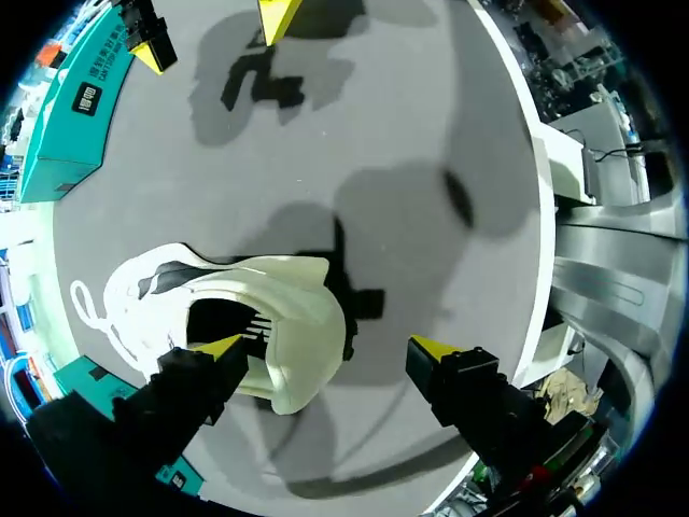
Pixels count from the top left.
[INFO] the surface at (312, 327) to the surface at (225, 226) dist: 0.142 m.
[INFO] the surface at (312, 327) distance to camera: 0.117 m.
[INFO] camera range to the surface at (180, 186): 0.194 m.
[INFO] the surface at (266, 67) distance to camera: 0.173 m.
